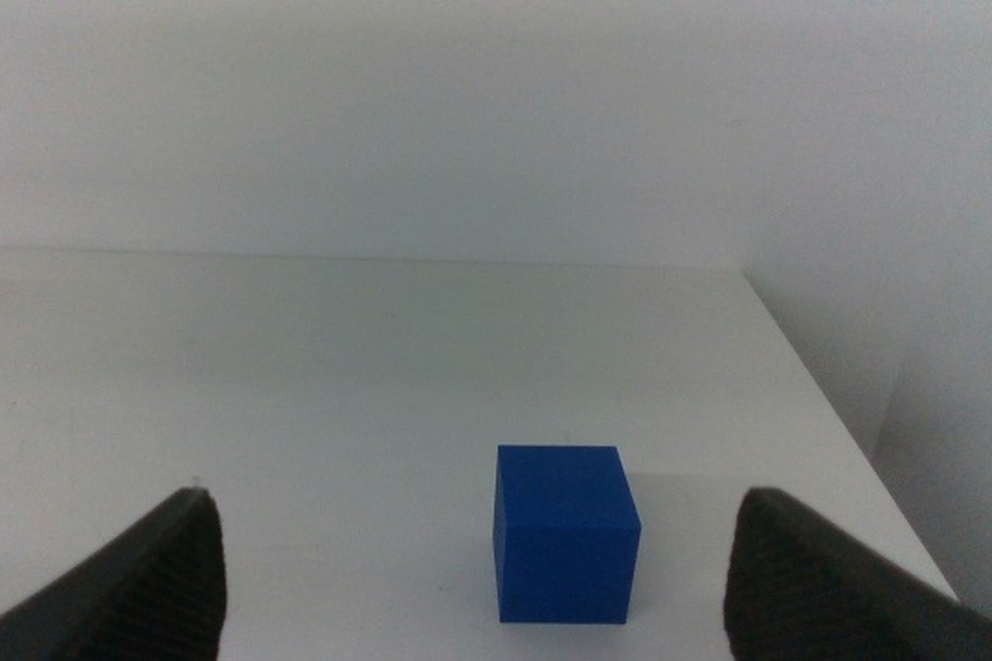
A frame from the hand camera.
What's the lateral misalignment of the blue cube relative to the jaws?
right: 4.2 centimeters
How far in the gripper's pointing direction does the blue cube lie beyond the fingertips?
16.0 centimeters
